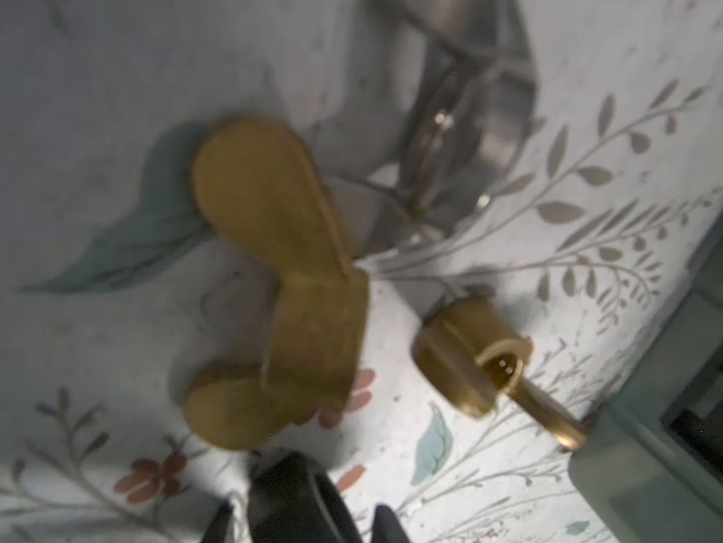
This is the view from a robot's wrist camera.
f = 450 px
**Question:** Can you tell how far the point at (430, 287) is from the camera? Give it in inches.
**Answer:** In this image, the depth of the point at (430, 287) is roughly 3.3 in.

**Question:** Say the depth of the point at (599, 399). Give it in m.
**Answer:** Measured from the camera, the point at (599, 399) is 0.145 m away.

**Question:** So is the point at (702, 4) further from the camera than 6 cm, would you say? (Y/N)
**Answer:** Y

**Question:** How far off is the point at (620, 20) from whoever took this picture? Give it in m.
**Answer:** The point at (620, 20) lies at roughly 0.071 m from the camera.

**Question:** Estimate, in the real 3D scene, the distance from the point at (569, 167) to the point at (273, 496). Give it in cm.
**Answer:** The actual distance between the point at (569, 167) and the point at (273, 496) is close to 7.6 cm.

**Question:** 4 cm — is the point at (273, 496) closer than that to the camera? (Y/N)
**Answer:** N

